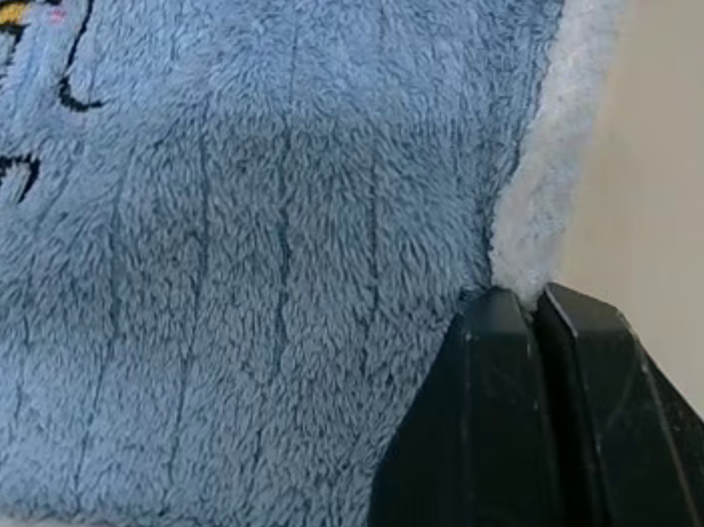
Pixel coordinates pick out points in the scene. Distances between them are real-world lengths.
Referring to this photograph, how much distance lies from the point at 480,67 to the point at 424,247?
2.6 centimetres

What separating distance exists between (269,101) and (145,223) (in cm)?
2.3

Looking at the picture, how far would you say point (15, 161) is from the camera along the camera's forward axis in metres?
0.121

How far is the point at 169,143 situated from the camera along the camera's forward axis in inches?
4.46

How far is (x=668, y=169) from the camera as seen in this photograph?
0.101 metres

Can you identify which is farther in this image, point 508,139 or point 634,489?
point 508,139

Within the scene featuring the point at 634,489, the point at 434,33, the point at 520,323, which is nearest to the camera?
the point at 634,489

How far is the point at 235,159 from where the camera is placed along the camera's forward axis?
0.110 metres

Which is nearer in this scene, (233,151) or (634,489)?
(634,489)

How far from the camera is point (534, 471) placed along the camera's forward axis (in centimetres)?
6.2

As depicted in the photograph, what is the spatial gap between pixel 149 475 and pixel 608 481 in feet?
0.197

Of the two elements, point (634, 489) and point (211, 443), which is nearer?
point (634, 489)

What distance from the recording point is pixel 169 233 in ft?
0.359

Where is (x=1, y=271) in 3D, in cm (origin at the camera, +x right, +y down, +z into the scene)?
(-4.7, 0.1, 11.5)

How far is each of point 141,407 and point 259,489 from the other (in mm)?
19

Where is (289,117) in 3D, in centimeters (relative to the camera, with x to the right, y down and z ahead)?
(-0.8, -2.0, 10.9)

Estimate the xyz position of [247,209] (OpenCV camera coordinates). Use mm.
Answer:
(-13, -7, 108)

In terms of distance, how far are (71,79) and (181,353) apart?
4.7 centimetres

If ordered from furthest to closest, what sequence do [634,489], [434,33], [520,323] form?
1. [434,33]
2. [520,323]
3. [634,489]

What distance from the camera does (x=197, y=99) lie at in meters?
0.114

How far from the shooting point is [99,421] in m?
0.104

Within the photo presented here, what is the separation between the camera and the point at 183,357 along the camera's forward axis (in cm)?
10.4

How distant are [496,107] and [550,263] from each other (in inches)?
0.88
